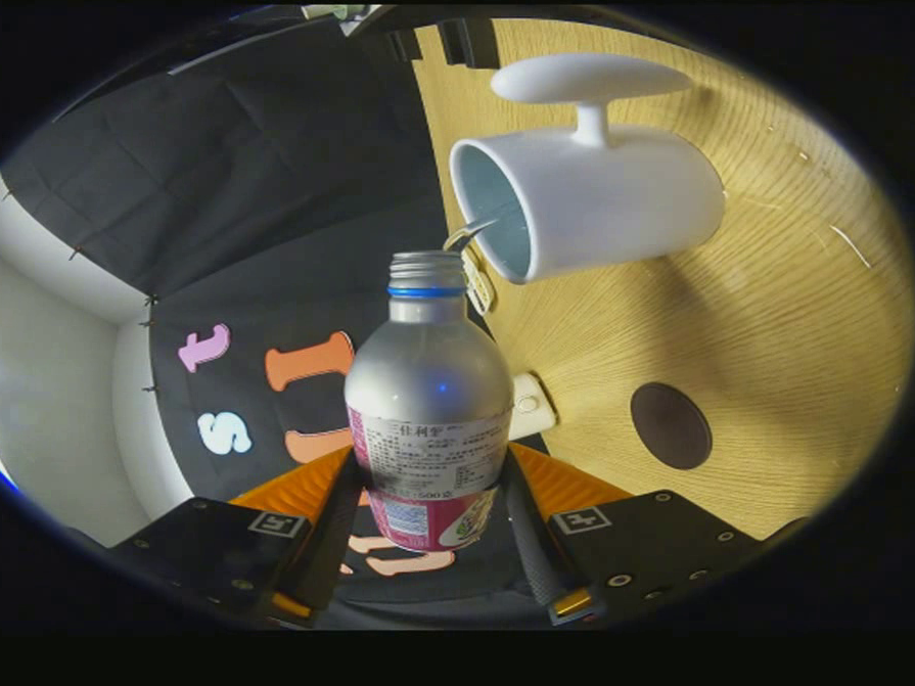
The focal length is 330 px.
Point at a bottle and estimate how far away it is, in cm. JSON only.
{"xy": [426, 391], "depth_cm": 9.8}
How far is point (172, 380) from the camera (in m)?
1.052
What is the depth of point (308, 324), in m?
1.006
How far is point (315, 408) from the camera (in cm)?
95.0
